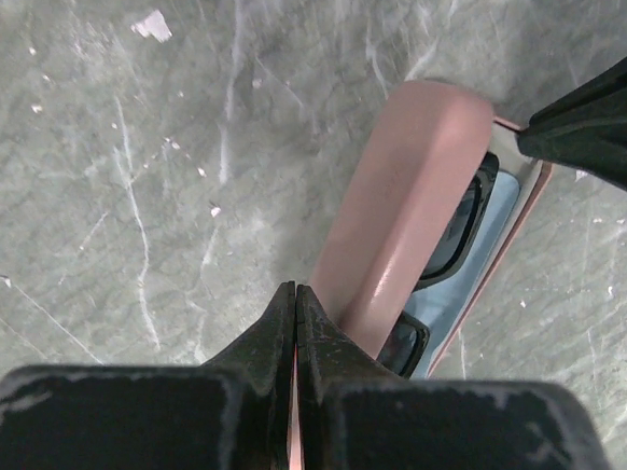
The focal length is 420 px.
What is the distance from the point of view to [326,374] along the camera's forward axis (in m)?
0.07

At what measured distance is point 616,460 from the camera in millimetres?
285

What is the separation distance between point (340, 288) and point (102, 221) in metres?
0.13

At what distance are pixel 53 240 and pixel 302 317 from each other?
158 mm

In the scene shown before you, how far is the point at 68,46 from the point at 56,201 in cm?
7.0

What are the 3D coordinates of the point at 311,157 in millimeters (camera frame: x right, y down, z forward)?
(-1, -35, 195)

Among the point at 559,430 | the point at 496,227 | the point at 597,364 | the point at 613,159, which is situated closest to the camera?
the point at 559,430

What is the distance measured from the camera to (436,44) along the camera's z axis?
7.06 inches

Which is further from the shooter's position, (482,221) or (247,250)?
(247,250)

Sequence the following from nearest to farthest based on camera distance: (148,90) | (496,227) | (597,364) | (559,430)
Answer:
(559,430) → (148,90) → (496,227) → (597,364)

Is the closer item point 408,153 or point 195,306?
point 408,153

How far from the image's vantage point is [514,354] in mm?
245

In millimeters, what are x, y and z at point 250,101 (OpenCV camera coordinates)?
(-28, -58, 184)

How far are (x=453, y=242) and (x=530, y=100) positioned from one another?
7.2 centimetres

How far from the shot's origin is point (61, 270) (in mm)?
209

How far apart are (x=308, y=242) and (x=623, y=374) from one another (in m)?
0.21

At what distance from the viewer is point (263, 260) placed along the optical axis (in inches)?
8.40

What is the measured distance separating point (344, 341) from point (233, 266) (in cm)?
13.0

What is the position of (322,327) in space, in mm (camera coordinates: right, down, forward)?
(2, 22, 103)

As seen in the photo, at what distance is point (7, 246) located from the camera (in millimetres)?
203

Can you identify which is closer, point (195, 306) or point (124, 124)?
point (124, 124)

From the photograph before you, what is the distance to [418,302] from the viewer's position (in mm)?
205

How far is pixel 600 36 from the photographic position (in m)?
0.18
